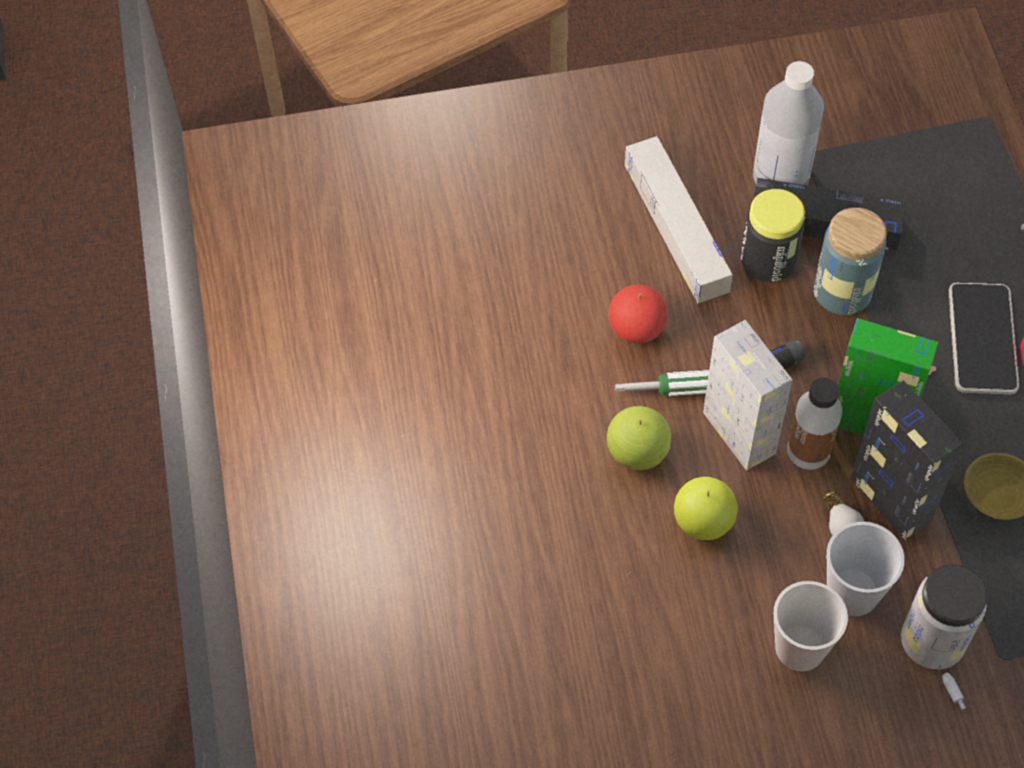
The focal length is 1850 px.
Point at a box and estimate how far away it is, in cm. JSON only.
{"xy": [678, 220], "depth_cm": 214.3}
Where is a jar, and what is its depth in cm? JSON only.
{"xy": [773, 235], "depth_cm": 206.2}
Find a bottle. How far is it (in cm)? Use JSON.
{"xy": [815, 425], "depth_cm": 194.1}
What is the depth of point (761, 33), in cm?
353.3
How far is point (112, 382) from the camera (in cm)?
317.8
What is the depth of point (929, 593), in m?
1.813
